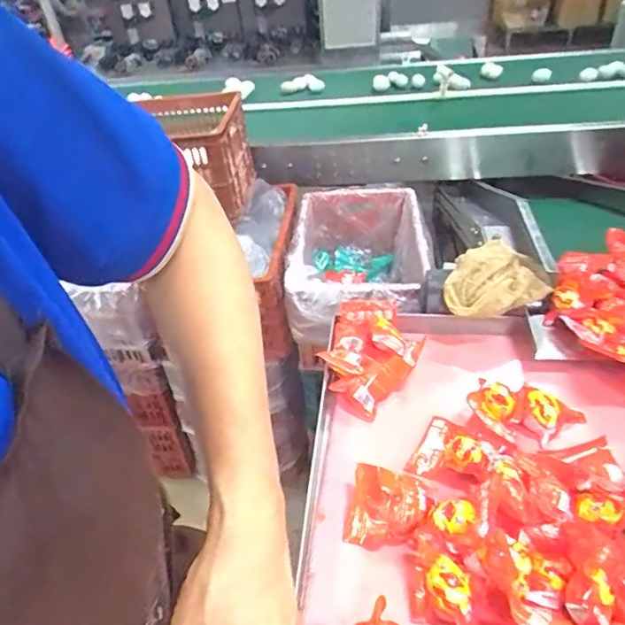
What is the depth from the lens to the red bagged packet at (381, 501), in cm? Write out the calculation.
Edge pixels: (388, 469), (369, 550)
Actual span across the view ≈ 10.2 cm
Span in the image = √((388 - 369)² + (550 - 469)²) = 83 px
Focal length ≈ 510 px
Depth = focal length · actual span / span in the image = 510 · 10.2 / 83 = 62.7 cm
